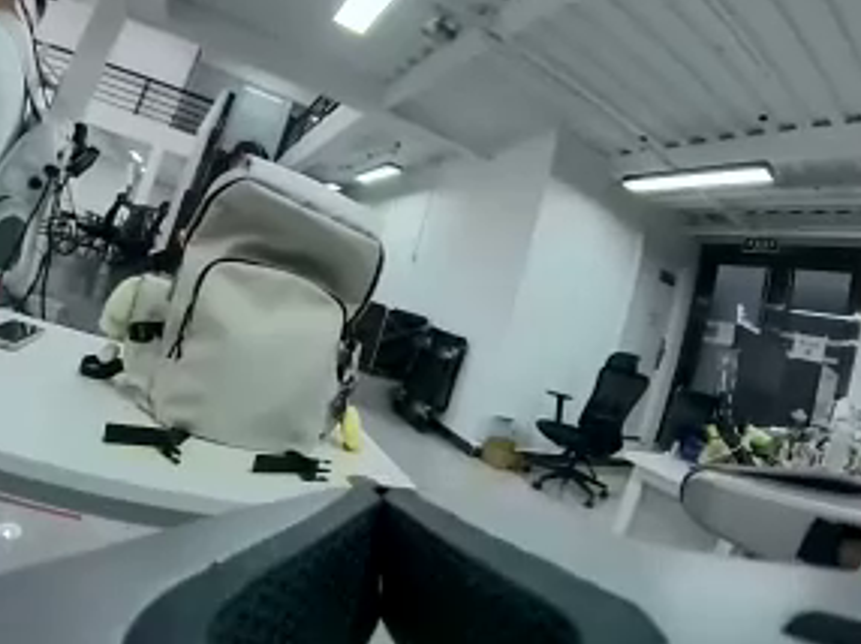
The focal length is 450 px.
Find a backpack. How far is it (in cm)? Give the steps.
Pixel: (281, 272)
Opposite edges: (175, 280), (344, 336)
Span in the image = sqrt((344 - 175)**2 + (336 - 280)**2) = 178 px
Real span ~ 26.9 cm
Depth = focal length * real span / span in the image = 450 * 26.9 / 178 = 68.0 cm
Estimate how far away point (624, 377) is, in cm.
326.5
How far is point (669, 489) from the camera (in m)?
1.189
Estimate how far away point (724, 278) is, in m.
4.418
